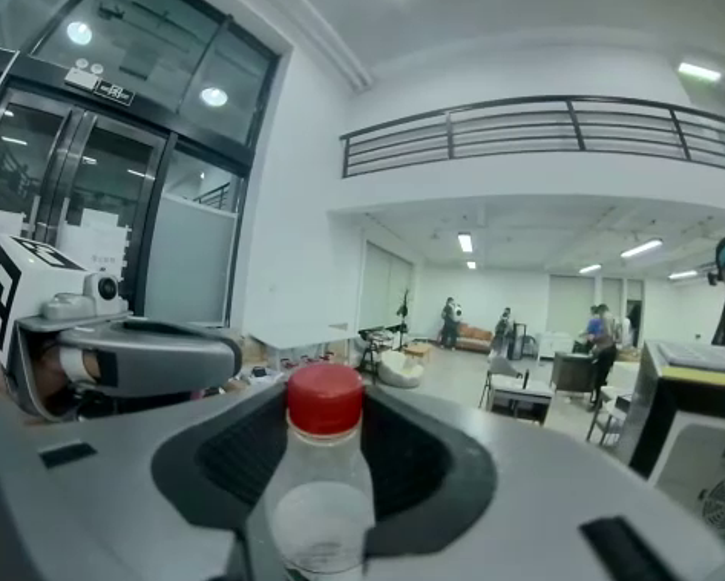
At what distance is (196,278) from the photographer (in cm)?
198.4

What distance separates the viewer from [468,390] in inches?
153.58

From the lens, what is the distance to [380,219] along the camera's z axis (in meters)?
4.25

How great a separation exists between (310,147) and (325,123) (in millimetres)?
634

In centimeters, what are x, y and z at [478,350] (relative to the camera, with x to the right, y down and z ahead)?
(360.5, 185.5, 681.5)

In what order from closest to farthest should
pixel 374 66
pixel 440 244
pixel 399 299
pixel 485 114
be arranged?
pixel 485 114 → pixel 374 66 → pixel 440 244 → pixel 399 299

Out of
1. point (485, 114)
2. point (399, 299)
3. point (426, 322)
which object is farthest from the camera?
point (426, 322)

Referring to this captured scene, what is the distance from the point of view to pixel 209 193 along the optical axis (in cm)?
201.1

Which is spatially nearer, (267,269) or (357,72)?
(267,269)

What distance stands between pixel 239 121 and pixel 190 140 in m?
0.76

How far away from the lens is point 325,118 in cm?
292.5

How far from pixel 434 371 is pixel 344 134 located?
4919 millimetres

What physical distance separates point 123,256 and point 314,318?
2.43m

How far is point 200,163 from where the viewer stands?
6.084ft

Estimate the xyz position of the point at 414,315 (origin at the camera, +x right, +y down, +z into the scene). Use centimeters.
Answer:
(168.6, 79.7, 745.9)

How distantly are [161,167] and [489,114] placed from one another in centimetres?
372.6

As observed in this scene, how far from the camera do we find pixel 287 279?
2710 millimetres

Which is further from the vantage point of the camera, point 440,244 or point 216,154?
point 440,244

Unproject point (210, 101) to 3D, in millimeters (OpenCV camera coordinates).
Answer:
(-1604, -2066, 1703)

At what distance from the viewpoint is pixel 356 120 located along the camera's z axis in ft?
10.75

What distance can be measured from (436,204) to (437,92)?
5.967ft

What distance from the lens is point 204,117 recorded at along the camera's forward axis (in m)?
1.70
